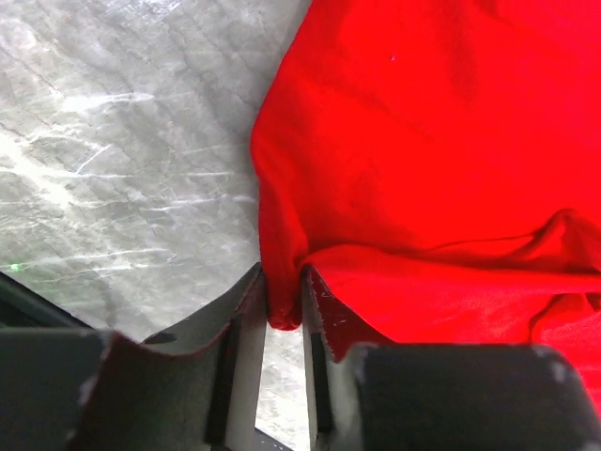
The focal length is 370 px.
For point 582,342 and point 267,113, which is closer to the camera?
point 267,113

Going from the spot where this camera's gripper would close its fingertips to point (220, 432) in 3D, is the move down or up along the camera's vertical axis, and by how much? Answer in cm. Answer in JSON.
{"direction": "down", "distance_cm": 2.1}

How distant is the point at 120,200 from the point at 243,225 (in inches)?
1.87

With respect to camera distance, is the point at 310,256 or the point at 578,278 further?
the point at 578,278

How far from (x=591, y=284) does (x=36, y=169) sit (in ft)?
0.80

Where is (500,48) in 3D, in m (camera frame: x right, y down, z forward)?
(0.060, -0.053, 0.108)

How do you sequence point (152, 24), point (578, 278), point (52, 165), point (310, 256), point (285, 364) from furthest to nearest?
1. point (285, 364)
2. point (578, 278)
3. point (310, 256)
4. point (52, 165)
5. point (152, 24)

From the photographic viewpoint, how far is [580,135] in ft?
0.43

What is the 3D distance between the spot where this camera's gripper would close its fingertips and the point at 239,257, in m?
0.03

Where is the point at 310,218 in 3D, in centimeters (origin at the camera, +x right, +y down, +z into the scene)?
(0.4, -0.4, 14.7)

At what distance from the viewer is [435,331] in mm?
207

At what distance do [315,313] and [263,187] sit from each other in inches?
2.21

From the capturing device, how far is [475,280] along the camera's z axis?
0.558ft

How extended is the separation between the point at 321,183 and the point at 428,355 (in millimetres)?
108

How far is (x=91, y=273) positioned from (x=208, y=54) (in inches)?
4.32

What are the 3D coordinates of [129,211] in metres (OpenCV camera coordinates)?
(-0.066, -0.006, 0.141)

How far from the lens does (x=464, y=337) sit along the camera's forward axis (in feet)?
0.70

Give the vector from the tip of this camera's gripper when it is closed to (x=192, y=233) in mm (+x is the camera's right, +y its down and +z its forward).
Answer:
(-38, -15, 3)

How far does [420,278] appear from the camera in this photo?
0.541 ft

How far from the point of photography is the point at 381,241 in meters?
0.16

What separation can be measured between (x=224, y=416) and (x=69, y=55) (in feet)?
0.34

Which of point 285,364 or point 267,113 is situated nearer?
point 267,113

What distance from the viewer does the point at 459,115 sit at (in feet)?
0.40

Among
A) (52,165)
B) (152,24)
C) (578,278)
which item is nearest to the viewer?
(152,24)

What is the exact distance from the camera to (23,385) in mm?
31

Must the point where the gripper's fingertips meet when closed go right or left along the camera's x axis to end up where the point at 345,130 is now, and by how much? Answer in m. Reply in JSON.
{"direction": "right", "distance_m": 0.021}

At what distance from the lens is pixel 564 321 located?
200 millimetres
